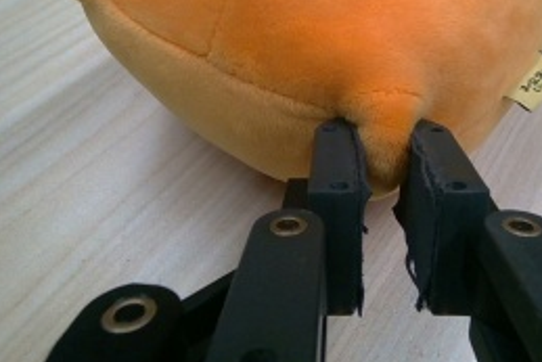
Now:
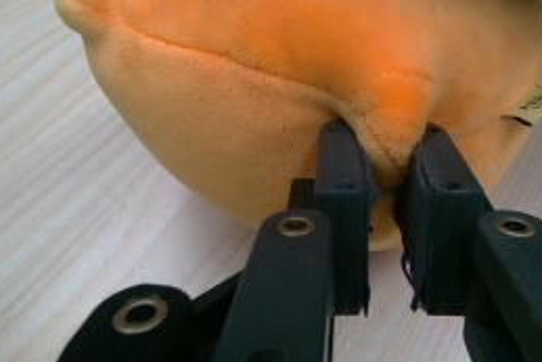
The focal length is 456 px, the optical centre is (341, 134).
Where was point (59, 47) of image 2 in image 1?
out of view
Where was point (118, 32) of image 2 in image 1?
moved
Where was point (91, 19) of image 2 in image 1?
moved
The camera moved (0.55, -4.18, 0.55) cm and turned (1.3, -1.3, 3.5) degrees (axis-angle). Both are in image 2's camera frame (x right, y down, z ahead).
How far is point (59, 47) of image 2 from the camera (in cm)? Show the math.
Match in image 1: out of view, so can't triangulate
Depth by eye: about 22.1 cm
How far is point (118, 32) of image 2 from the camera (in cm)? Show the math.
Match in image 1: it moved, so can't triangulate
Depth by eye: about 9.8 cm
